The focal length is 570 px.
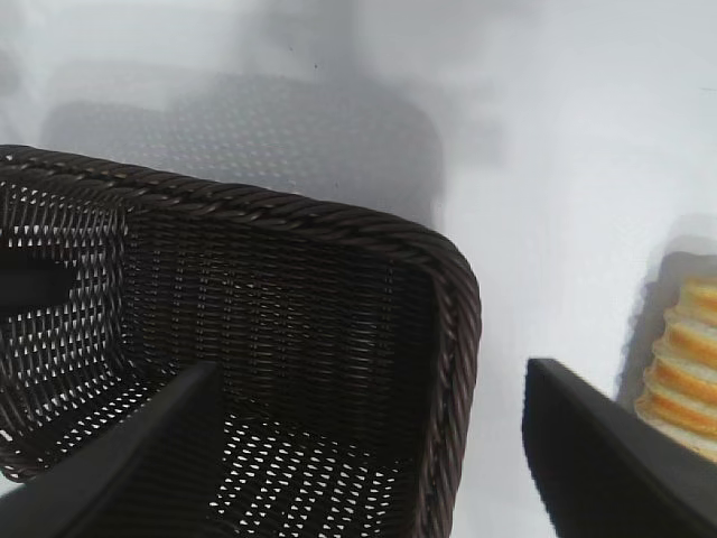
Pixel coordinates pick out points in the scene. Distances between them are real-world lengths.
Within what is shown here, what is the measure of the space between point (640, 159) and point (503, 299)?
3.78 inches

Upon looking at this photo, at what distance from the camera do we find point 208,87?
1.202ft

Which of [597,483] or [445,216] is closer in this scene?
[597,483]

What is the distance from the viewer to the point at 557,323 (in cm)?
30.4

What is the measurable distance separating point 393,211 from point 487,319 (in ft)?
0.262

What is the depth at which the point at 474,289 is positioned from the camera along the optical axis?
236 mm

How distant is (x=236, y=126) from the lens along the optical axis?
362 mm

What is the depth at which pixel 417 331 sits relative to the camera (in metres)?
0.331

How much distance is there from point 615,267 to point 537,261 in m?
0.037

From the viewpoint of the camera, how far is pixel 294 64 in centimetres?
34.2

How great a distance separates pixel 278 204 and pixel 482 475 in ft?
0.643

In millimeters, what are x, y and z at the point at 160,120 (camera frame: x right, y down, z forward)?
(-133, -90, 381)

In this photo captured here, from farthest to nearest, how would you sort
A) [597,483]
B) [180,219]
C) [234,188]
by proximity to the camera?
[180,219], [234,188], [597,483]

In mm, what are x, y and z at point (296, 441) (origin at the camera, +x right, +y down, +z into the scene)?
(-41, 115, 359)

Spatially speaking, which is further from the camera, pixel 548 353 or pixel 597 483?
pixel 548 353

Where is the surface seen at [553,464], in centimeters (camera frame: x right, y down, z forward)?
(3.5, 3.8, 10.6)

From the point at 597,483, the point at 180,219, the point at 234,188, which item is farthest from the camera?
the point at 180,219

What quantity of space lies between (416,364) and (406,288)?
4.5cm

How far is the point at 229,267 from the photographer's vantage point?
1.224 ft

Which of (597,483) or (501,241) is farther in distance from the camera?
(501,241)

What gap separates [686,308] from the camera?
0.274 m

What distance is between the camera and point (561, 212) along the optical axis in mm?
296

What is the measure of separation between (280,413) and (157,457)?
0.290 metres
